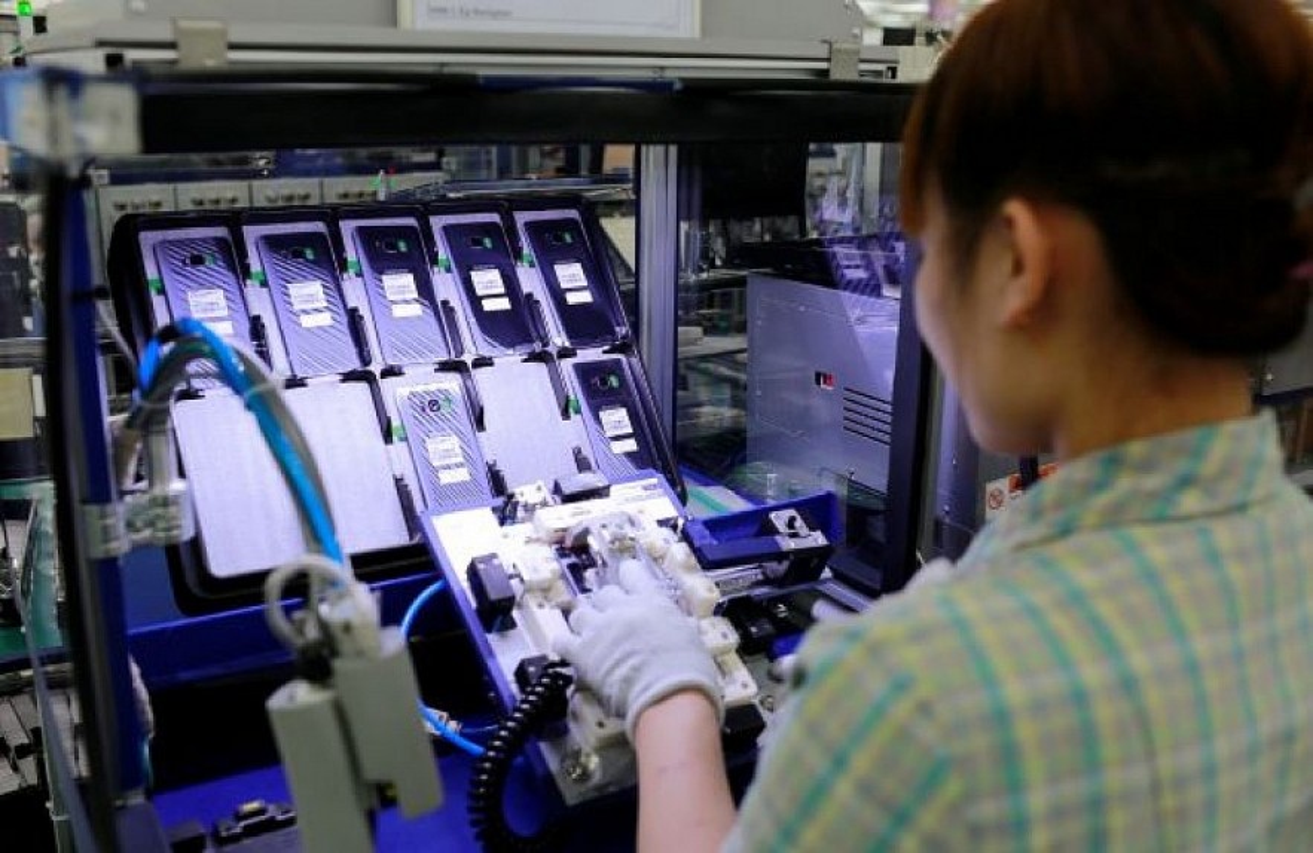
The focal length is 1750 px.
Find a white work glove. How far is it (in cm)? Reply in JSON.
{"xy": [637, 648], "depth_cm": 164.7}
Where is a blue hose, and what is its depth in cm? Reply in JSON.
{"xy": [266, 430], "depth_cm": 136.7}
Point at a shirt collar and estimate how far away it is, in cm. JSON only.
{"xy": [1147, 483], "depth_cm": 121.6}
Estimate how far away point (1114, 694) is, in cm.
116.0
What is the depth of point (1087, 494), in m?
1.222
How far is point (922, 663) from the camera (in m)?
1.152
